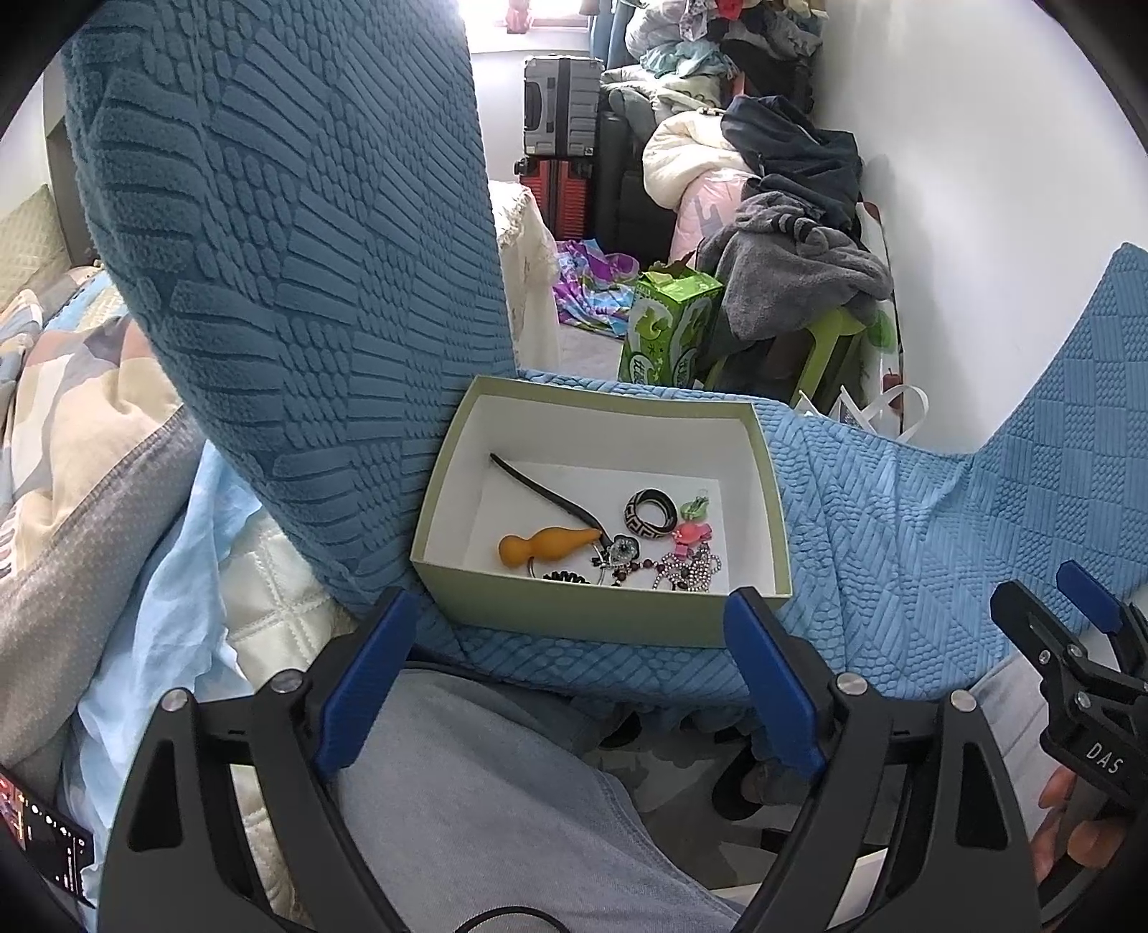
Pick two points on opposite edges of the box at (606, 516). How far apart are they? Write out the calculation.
Actual size ≈ 19.2 cm
Endpoints: (594, 639), (619, 395)
Size in pixels = √((619 − 594)² + (639 − 395)²) = 245 px
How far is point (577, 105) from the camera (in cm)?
109.5
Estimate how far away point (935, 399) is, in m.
0.663
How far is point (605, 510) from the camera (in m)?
0.408
